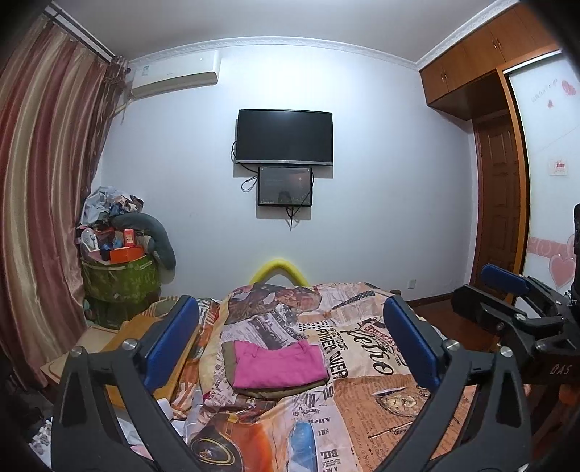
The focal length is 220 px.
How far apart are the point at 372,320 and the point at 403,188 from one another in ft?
4.592

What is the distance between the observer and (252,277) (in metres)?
1.724

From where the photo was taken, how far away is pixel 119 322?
1.248 meters

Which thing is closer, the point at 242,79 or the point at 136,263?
the point at 136,263

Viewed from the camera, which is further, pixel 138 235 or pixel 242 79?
pixel 242 79

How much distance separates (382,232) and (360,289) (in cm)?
101.3

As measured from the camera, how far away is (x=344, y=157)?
1.684m

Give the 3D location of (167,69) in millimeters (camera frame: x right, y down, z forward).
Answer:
(-1061, -1410, 1298)

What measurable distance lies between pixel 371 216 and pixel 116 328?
2285 millimetres

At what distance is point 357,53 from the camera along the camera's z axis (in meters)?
1.566

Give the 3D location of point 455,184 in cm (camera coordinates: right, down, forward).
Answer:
(171.4, -52.3, 183.6)

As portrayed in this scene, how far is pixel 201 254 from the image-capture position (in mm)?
1659

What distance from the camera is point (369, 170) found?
5.644 feet

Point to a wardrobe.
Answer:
(496,203)

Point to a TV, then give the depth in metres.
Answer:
[284, 136], 1.553 metres

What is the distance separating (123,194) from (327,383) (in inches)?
72.72

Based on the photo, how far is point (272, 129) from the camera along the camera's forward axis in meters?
1.537

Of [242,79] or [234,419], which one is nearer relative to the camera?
[234,419]

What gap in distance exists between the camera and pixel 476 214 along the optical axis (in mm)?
1842
